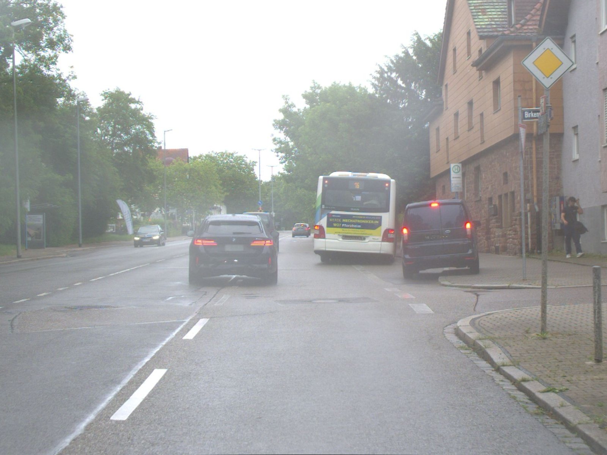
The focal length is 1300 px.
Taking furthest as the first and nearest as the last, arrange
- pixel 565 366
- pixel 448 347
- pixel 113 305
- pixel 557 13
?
pixel 557 13 > pixel 113 305 > pixel 448 347 > pixel 565 366

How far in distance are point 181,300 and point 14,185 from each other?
1931 inches

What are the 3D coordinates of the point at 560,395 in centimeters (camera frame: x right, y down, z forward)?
(206, 134, 1042)

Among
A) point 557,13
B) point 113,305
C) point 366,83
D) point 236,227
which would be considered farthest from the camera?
point 366,83

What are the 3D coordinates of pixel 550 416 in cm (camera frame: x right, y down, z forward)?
(184, 139, 968)

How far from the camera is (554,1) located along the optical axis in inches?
1659

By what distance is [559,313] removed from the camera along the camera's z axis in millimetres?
17020

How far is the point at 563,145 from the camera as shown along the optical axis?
41369mm

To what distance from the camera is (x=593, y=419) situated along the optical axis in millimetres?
9152

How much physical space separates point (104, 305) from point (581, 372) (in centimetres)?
1022

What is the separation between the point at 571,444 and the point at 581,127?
3283cm

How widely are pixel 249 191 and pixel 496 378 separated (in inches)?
613

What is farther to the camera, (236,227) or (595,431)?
(236,227)

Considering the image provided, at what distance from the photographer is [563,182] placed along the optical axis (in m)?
41.2

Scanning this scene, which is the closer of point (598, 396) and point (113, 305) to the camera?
point (598, 396)

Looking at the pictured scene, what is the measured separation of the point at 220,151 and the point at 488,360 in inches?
543

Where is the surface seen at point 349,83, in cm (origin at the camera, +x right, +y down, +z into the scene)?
(251, -770, 7013)

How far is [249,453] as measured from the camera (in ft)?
26.7

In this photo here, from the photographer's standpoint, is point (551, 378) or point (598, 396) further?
point (551, 378)

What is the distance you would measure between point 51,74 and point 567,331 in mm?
67736

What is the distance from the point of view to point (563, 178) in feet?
135

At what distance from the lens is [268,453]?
8.14m

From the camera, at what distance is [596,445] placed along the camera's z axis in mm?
8493
